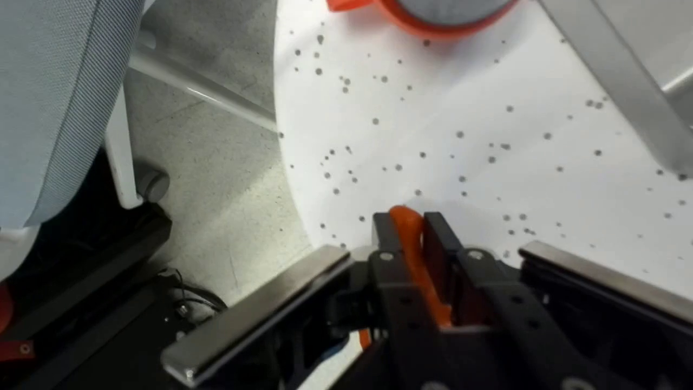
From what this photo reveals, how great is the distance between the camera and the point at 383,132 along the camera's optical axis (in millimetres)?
192

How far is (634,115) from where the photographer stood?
167mm

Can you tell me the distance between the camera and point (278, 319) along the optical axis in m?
0.095

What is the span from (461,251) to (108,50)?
13.39 inches

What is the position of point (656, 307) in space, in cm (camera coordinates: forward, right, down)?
(9.3, 7.3, 2.6)

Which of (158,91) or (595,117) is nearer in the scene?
(595,117)

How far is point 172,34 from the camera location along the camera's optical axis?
0.760 m

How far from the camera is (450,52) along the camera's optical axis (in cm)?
17.5

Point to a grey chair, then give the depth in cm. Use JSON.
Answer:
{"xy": [59, 97], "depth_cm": 33.7}

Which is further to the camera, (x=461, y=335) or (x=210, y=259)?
(x=210, y=259)

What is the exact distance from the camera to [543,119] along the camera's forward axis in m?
0.176

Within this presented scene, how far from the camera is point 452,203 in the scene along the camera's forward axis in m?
0.195

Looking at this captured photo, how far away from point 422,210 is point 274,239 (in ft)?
2.278

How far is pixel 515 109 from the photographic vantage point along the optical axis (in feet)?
0.580

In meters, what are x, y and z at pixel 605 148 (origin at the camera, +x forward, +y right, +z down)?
(0.174, 0.114, -0.020)

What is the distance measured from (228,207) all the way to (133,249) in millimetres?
197

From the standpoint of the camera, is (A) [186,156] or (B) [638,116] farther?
(A) [186,156]

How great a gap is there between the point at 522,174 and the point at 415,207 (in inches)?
2.03
